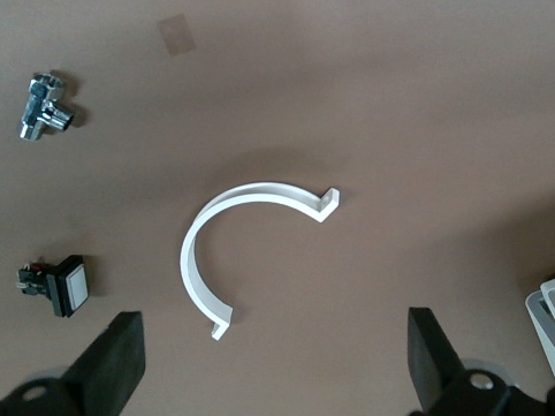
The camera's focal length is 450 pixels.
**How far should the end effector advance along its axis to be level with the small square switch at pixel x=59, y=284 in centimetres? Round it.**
approximately 25 centimeters

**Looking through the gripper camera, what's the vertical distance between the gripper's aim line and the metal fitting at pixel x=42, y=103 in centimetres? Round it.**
up: 8 centimeters

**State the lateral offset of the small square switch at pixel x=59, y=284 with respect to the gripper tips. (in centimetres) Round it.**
left: 22 centimeters

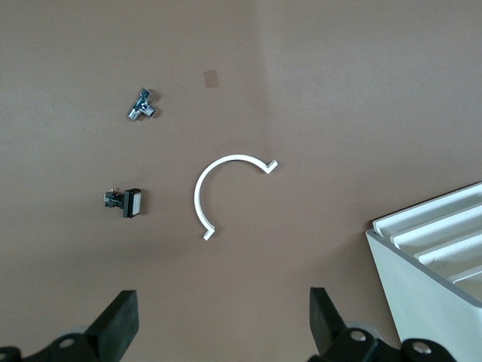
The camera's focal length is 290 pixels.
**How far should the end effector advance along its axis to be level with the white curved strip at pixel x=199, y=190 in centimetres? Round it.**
approximately 39 centimeters

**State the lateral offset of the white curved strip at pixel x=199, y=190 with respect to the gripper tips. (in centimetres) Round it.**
left: 7 centimeters

